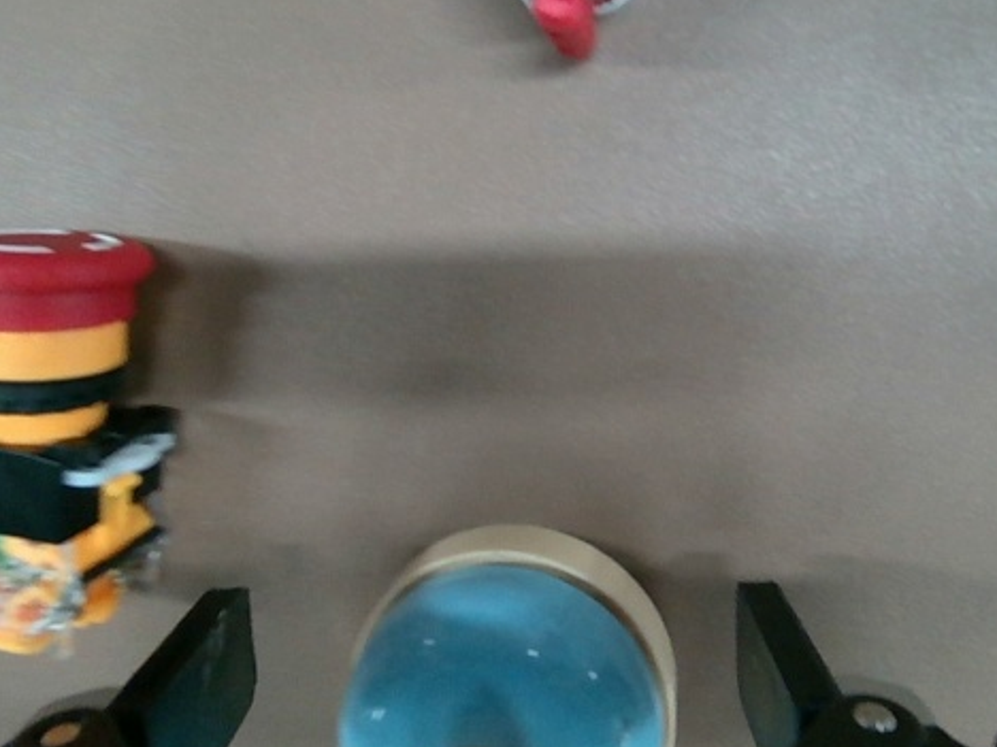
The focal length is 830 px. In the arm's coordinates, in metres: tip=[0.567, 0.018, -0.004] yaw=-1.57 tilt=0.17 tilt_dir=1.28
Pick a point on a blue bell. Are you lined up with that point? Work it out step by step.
Blue bell: at (505, 684)
Where the gripper would land: (493, 601)
Offset right in the picture: about 0.008 m
Offset up in the picture: about -0.002 m
Picture right, in the arm's axes = (cos(yaw), sin(yaw)) = (cos(-1.57), sin(-1.57)) = (0.001, -1.000)
Picture up, in the arm's axes = (-sin(yaw), cos(yaw)) = (1.000, 0.001)
Move = offset right * picture right + offset up * picture up = 0.008 * (0.001, -1.000) + (-0.002) * (1.000, 0.001) = (-0.002, -0.008) m
New position = tip + move = (0.567, 0.018) + (-0.002, -0.008) = (0.565, 0.010) m
Length of the move = sqrt((-0.002)^2 + (-0.008)^2) = 0.008 m
Lined up (within 0.02 m)? 0.008 < 0.02, so yes
